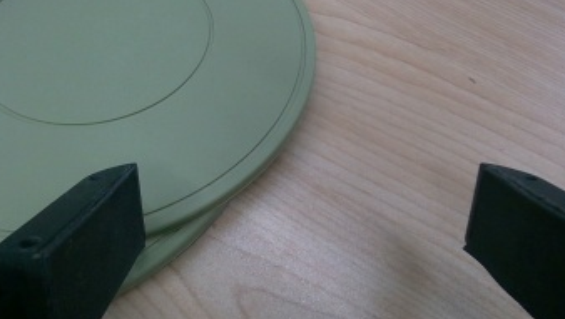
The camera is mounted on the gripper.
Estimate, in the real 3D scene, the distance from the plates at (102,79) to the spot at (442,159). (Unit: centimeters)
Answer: 12.5
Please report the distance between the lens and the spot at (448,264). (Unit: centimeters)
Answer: 11.7
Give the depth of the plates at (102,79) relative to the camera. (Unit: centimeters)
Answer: 12.4
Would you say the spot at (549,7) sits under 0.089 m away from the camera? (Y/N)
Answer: N
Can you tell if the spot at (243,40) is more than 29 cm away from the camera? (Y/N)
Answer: N
